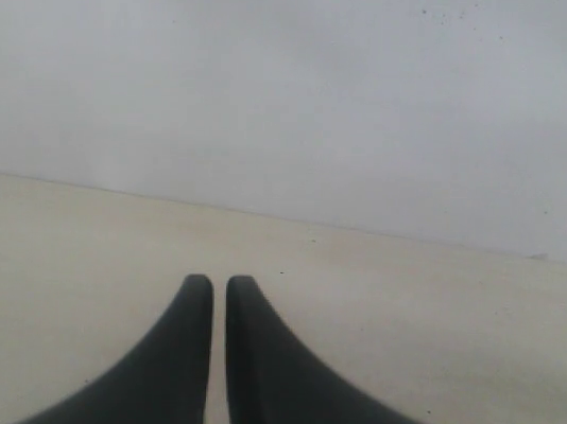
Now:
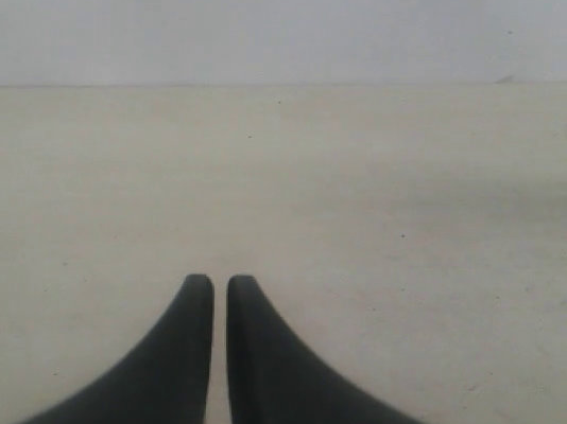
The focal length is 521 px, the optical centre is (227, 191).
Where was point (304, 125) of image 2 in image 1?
[335, 277]
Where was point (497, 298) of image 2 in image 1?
out of view
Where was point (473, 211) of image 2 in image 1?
[501, 402]
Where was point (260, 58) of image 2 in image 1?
[299, 203]
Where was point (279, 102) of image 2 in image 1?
[312, 248]
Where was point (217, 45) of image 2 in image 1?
[260, 185]
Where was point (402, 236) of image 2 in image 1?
[428, 419]
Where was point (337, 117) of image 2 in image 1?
[368, 273]
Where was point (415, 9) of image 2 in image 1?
[452, 183]
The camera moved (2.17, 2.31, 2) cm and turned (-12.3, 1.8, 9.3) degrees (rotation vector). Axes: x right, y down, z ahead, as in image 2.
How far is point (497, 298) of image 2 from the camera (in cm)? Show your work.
In image 1: out of view, so can't triangulate
Depth ≈ 36.6 cm
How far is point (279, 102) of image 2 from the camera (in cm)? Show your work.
In image 1: (312, 248)
Lens distortion: small
Without the rotation = (312, 248) rotated by (12.3, -1.8, -9.3) degrees = (294, 123)
Shift in y = 123 - 102 = 21 px
Pixels from centre = 123 - 191 = -68 px
Depth = (focal length * move down - pixels from centre * move ahead) / shift = (521 * 2.31 - (-68) * 2) / 21 = (1203.51 - (-136)) / 21 = 1339.51 / 21 = 63.8 cm
